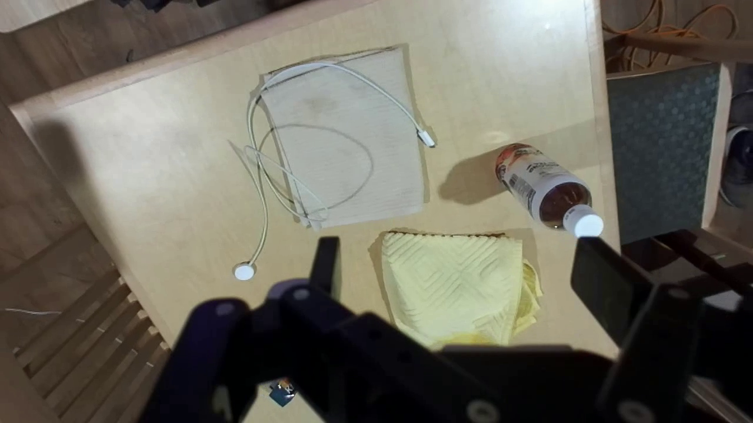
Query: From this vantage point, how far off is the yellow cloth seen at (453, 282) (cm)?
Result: It's about 63.5 centimeters away.
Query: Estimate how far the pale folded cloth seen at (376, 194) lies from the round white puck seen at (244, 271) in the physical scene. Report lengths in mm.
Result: 237 millimeters
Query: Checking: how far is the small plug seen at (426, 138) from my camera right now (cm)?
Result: That's 58.1 centimeters.
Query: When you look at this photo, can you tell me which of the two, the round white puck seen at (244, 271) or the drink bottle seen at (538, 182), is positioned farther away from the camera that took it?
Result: The round white puck sits farther back.
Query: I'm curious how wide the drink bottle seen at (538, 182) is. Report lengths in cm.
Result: 6.6 centimeters, roughly.
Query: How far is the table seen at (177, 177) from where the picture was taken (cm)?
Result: It's roughly 60.1 centimeters from the lens.
